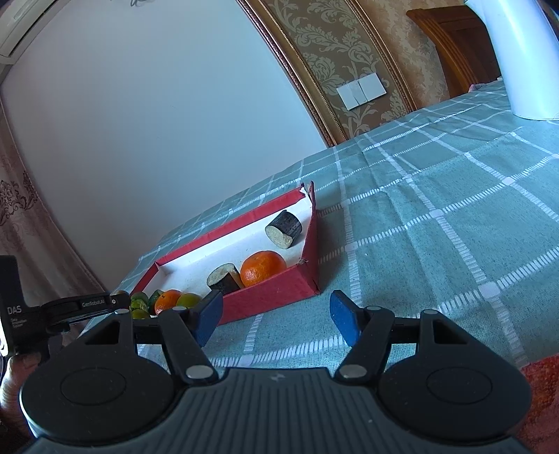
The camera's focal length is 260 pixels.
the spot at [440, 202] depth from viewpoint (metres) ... 0.222
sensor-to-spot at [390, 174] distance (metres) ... 0.337
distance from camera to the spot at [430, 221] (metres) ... 0.207
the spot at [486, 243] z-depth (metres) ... 0.148
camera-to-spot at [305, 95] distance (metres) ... 0.790
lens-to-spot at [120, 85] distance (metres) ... 0.801
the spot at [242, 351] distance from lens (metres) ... 0.198
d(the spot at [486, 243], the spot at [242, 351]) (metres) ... 0.210
